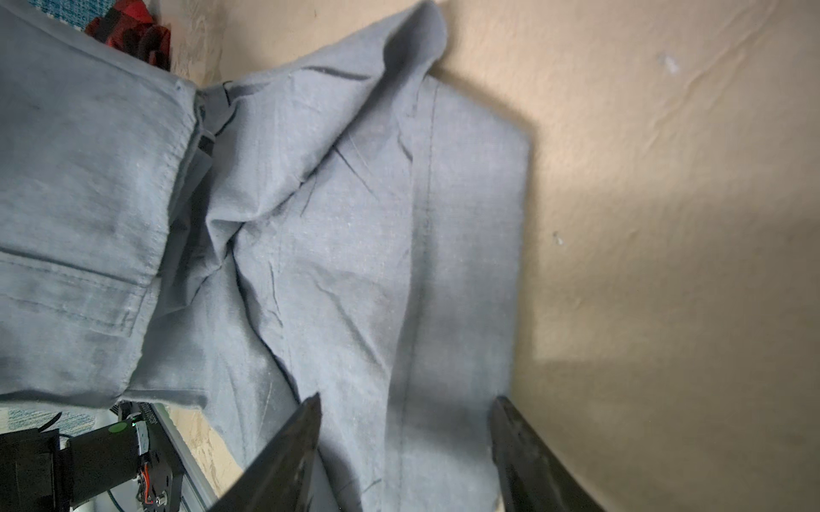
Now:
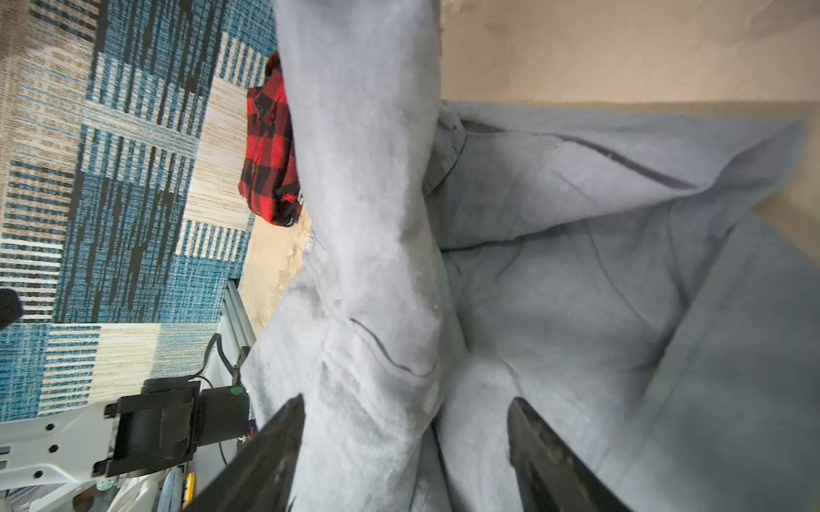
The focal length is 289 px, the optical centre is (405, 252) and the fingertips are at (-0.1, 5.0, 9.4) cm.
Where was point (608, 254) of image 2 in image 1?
[369, 158]
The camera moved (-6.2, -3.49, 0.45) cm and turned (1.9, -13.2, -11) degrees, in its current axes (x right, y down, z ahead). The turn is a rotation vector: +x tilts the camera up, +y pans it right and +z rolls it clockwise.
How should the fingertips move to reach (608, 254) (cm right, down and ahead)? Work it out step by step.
Match in image 1: (369, 158)
Lens distortion: small
Without the rotation = (369, 158) rotated by (-1.9, 13.2, 11) degrees = (453, 169)
Shift in x = 453 - 608 = -155 px
Pixels from centre = 453 - 405 = 48 px
Depth = (focal length * move right - pixels from centre * move ahead) / shift = (289 * (-6.2) - 48 * 0.45) / (-155) = (-1791.8 - 21.6) / (-155) = -1813.4 / (-155) = 11.7 cm
Right of the camera = (x - centre x) * depth / focal length = (608 - 405) * 11.7 / 289 = 8.2 cm
Down from the camera = (y - centre y) * depth / focal length = (254 - 252) * 11.7 / 289 = 0.1 cm
From the fingertips = (right, down, depth) - fingertips = (8.2, 0.1, 11.7) - (-0.1, 5.0, 9.4) = (8.3, -4.9, 2.3) cm
Between the fingers? no
